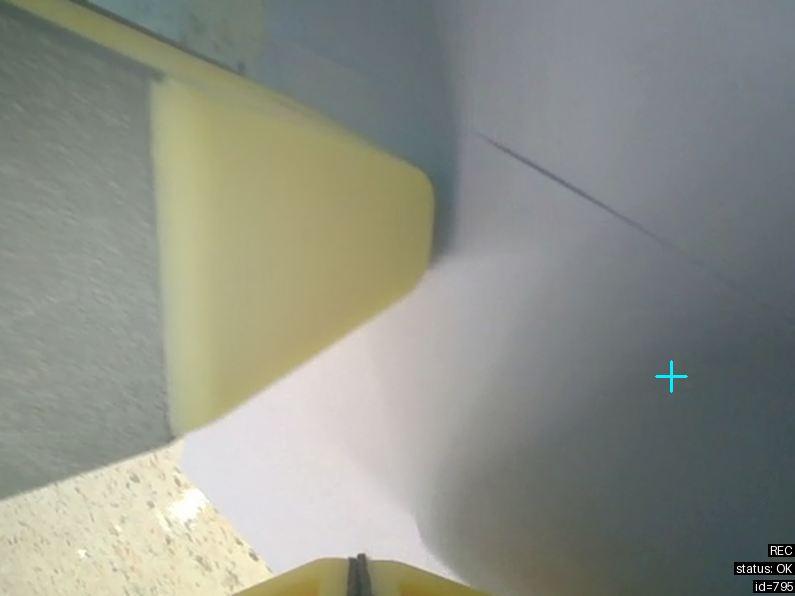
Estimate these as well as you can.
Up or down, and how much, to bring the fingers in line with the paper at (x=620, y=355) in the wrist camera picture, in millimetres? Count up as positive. +37
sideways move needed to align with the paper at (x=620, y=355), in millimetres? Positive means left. -30
